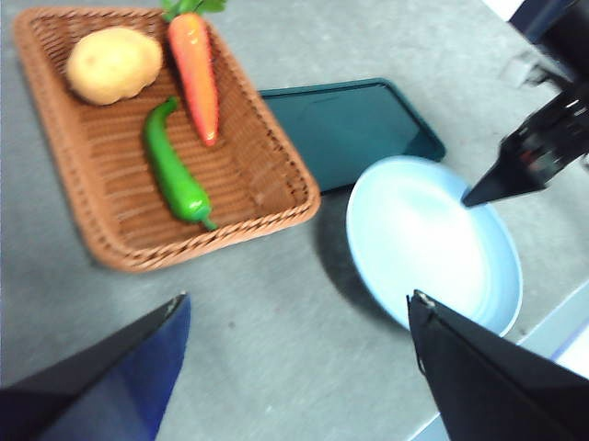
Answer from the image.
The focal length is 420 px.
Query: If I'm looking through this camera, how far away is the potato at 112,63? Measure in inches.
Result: 15.2 inches
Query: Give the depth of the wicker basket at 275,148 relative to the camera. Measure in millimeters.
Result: 405 millimeters
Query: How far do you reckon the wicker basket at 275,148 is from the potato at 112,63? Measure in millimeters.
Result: 167 millimeters
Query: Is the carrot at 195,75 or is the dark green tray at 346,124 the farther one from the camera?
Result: the dark green tray
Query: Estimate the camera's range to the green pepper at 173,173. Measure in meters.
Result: 0.365 meters
